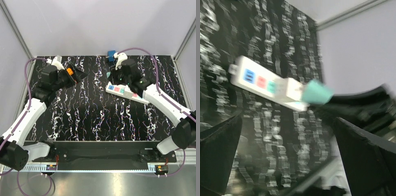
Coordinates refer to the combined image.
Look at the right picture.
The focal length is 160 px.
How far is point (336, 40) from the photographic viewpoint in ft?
2.806

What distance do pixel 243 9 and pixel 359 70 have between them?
0.581m

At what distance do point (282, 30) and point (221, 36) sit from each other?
0.265 m

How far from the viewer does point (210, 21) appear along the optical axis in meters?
0.383

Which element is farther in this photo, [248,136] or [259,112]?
[259,112]

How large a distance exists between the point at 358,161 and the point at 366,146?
0.016m

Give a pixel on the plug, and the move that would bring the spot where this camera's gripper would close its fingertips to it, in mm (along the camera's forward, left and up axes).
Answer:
[292, 89], offset (320, 6, 45)

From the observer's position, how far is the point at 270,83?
0.481 metres

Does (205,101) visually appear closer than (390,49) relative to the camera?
Yes

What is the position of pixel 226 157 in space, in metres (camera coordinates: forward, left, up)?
(0.109, 0.051, -0.042)

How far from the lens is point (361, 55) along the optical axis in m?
0.786

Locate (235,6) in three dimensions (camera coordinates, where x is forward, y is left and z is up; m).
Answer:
(0.448, 0.181, 0.264)

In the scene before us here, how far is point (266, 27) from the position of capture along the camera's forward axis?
53.9cm

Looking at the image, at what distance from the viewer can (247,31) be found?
1.542 feet

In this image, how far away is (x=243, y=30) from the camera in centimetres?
45.9

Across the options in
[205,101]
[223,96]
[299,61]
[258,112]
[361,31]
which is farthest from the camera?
[361,31]

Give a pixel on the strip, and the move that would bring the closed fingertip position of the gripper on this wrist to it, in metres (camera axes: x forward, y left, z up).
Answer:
(267,83), offset (0.319, 0.082, 0.062)

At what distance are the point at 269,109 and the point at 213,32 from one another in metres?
0.262

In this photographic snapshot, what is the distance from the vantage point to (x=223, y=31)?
0.407 m
